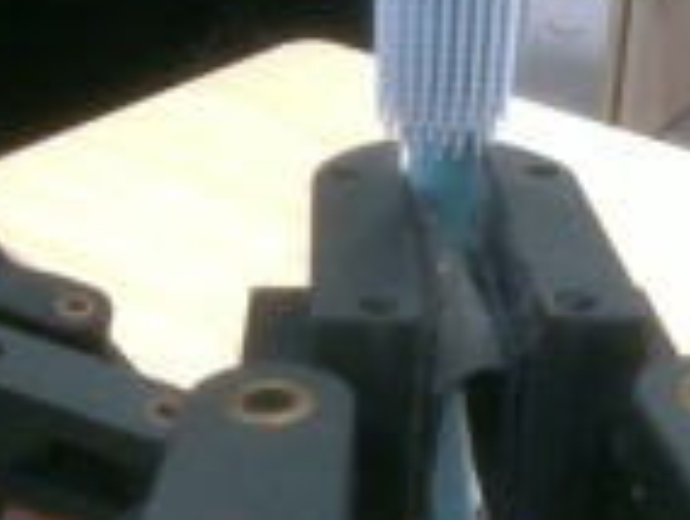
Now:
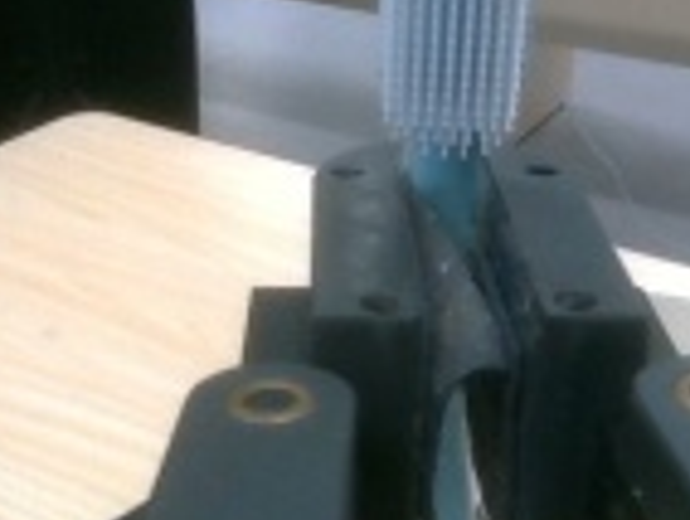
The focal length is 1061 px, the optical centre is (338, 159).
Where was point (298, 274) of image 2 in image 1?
hidden
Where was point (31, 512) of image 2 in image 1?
hidden
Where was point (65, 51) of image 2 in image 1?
out of view
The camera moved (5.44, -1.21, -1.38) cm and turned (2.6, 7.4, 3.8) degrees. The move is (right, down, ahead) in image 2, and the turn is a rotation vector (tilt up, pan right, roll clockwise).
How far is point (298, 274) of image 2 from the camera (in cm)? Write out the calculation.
In image 1: hidden, so can't triangulate
Estimated depth ≈ 51.5 cm
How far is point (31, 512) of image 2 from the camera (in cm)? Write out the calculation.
In image 1: hidden, so can't triangulate
Estimated depth ≈ 37.4 cm
